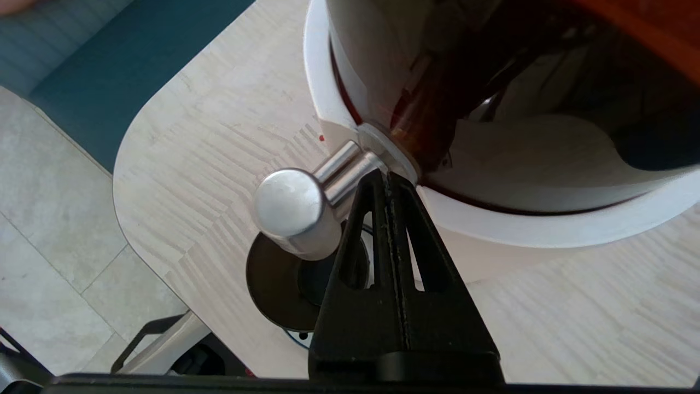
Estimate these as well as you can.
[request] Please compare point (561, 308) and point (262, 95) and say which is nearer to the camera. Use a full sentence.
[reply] In the depth comparison of point (561, 308) and point (262, 95), the closer one is point (561, 308).
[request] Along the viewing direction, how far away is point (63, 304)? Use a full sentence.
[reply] The distance between the lens and point (63, 304) is 118.3 cm.
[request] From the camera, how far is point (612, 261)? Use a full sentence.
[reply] Relative to the camera, point (612, 261) sits at a depth of 34.9 cm.
